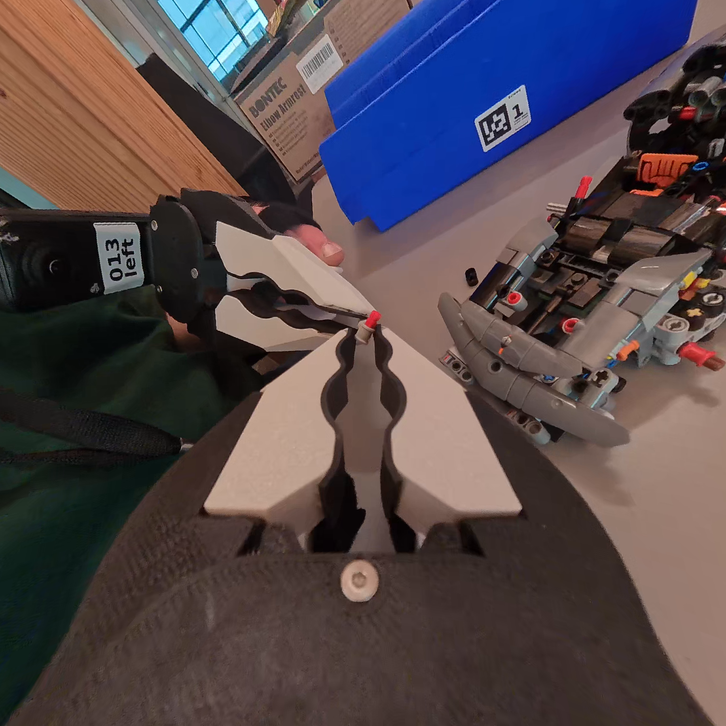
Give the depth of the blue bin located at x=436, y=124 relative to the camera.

26.0 centimeters

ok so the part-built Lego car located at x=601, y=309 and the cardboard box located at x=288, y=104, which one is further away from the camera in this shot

the cardboard box

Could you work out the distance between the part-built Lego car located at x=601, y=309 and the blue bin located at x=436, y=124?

22.3 centimeters

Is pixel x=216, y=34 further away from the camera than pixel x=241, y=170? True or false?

true

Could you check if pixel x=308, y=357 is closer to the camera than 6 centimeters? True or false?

false

